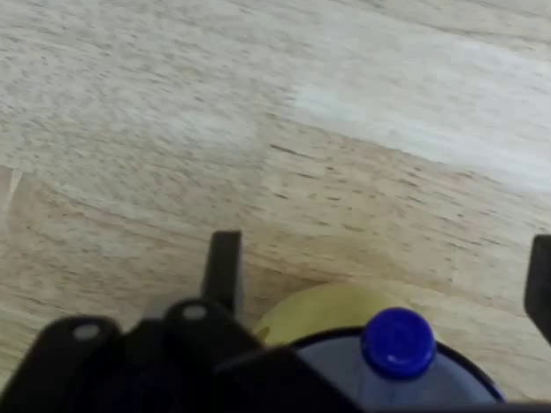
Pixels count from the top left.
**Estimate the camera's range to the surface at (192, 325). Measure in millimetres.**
117 millimetres

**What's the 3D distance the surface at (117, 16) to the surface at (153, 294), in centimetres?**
11.6 centimetres

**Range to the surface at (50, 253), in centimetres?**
27.3 centimetres

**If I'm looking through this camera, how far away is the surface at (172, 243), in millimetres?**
271 millimetres

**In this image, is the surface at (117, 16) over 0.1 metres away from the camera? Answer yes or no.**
Yes

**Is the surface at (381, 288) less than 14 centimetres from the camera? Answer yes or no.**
No

